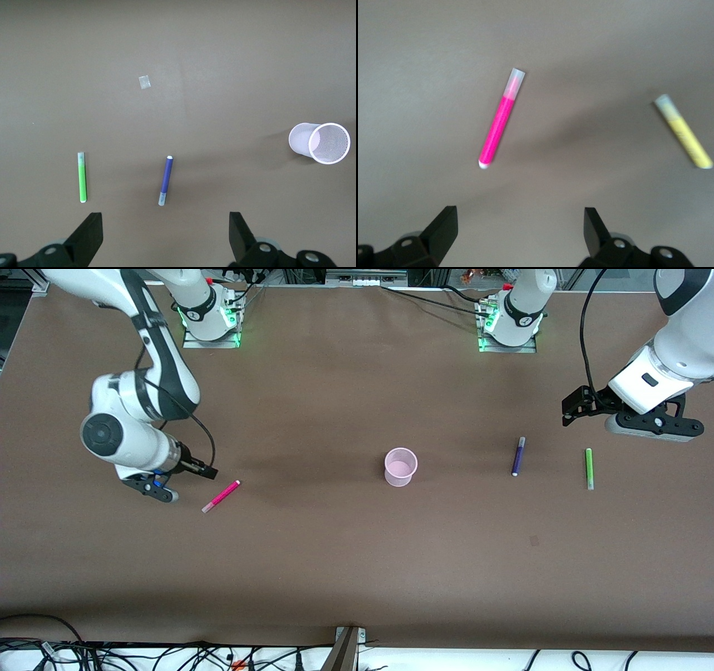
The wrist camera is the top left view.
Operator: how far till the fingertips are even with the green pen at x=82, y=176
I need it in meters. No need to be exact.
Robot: The green pen at x=82, y=176: 0.37 meters.
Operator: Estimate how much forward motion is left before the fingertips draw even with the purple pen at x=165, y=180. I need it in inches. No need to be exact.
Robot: The purple pen at x=165, y=180: 15 inches.
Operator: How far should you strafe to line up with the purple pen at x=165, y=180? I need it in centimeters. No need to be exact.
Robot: 3 centimeters left, more or less.
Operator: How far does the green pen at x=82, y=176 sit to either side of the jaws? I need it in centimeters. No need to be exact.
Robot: For the green pen at x=82, y=176: 23 centimeters left.
